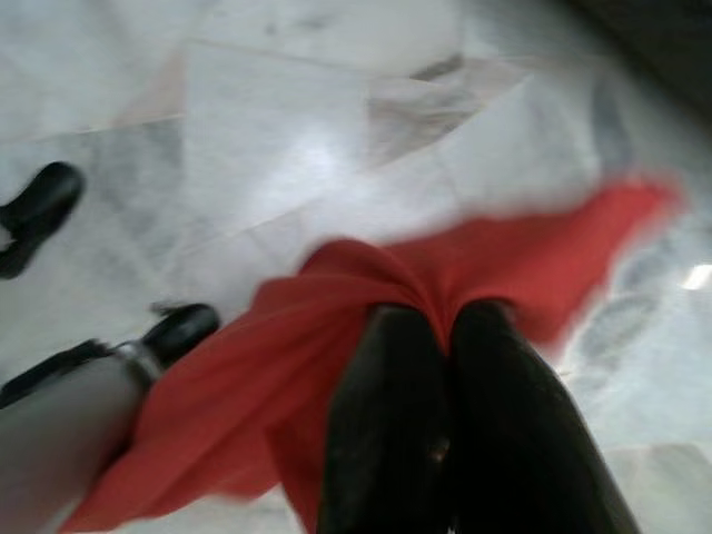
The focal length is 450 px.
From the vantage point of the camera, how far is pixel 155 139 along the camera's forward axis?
0.688m

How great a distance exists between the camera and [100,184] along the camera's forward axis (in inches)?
26.60

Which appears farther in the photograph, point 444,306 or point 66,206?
point 66,206

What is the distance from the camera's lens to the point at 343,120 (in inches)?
28.64

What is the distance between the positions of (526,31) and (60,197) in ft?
2.701

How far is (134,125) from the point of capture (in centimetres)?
68.5

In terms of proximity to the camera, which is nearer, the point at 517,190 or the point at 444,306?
the point at 444,306

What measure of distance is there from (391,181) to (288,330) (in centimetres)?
64.4

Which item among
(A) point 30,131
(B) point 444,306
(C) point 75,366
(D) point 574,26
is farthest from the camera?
(D) point 574,26

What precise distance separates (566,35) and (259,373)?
94.4cm

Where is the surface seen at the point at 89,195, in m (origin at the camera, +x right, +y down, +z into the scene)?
(-0.400, -0.097, 0.675)

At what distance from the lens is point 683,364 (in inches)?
30.86

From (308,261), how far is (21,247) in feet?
2.335

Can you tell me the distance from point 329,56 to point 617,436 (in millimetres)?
798

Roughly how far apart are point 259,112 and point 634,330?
730 mm

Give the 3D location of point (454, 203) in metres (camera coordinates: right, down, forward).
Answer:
(0.164, -0.094, 0.743)

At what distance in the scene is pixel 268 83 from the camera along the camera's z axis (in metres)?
0.716

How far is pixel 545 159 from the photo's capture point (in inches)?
30.88

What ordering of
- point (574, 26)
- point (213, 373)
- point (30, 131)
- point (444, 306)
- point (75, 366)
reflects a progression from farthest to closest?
1. point (574, 26)
2. point (30, 131)
3. point (75, 366)
4. point (213, 373)
5. point (444, 306)

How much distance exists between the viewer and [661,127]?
2.831 feet

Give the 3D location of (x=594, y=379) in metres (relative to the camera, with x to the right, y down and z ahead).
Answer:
(0.406, 0.203, 0.759)

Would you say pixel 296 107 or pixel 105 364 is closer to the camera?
pixel 105 364

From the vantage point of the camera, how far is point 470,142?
0.756m
